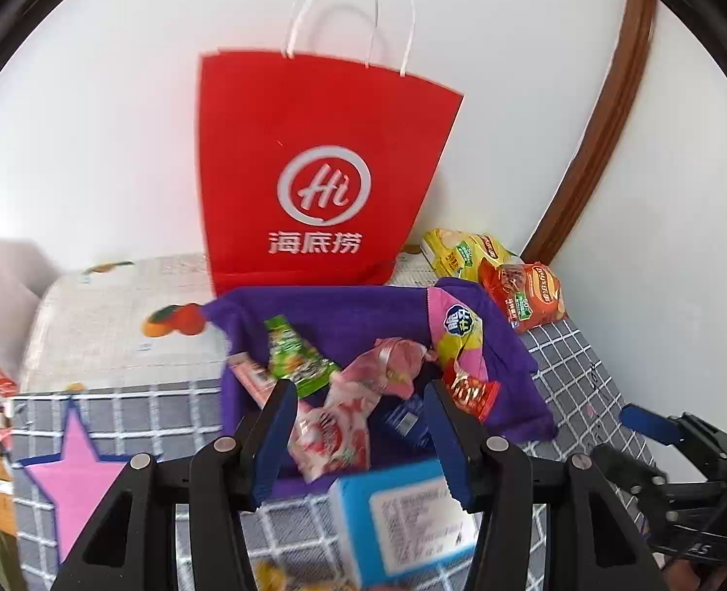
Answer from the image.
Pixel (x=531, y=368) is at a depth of 12.7 inches.
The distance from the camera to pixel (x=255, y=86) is 6.6 inches.
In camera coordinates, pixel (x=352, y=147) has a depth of 9.2 inches.
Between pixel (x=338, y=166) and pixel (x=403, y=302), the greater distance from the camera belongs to pixel (x=403, y=302).
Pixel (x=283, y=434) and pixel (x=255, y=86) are 8.6 inches apart.
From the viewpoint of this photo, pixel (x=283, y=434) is 3.6 inches away.
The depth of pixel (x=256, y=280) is 12.4 inches.
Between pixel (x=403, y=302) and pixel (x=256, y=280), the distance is 7.0 inches.
